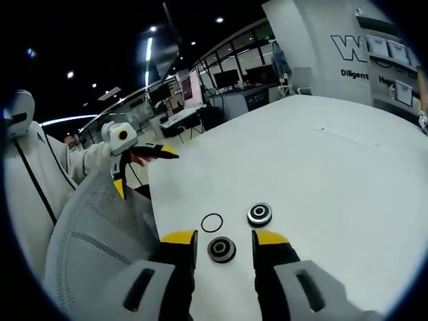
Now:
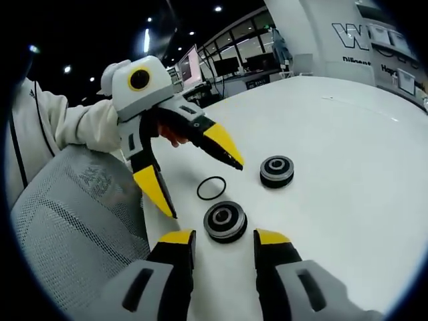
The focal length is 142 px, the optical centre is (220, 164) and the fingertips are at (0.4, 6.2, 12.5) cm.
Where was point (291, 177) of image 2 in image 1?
[271, 219]
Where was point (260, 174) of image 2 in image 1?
[247, 217]
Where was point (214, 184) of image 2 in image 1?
[213, 220]
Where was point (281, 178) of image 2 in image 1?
[263, 222]
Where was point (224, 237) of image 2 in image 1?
[221, 260]
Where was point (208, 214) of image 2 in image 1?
[210, 245]
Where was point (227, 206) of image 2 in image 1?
[223, 240]
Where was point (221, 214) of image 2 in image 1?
[218, 246]
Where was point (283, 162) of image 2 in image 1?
[264, 209]
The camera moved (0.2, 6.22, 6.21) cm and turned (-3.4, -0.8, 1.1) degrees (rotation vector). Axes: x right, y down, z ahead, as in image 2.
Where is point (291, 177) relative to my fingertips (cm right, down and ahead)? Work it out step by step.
In image 1: (271, 219)
Lens distortion: too large to triangulate
Depth by eye ≈ 15.2 cm
Right of the camera ≈ 8.4 cm
Down from the camera ≈ 1.6 cm
From the fingertips = (right, down, depth) - fingertips = (8.4, 1.6, 15.2) - (0.4, 6.2, 12.5) = (8.0, -4.6, 2.7) cm
Between the fingers? no
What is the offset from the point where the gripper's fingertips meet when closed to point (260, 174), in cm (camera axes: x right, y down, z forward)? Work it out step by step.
In image 1: (247, 217)
Lens distortion: too large to triangulate
Depth by eye ≈ 16.7 cm
Right of the camera = (x - centre x) * depth / focal length = (260 - 220) * 16.7 / 142 = 4.7 cm
Down from the camera = (y - centre y) * depth / focal length = (174 - 164) * 16.7 / 142 = 1.2 cm
From the fingertips = (right, down, depth) - fingertips = (4.7, 1.2, 16.7) - (0.4, 6.2, 12.5) = (4.3, -5.0, 4.2) cm
Between the fingers? no
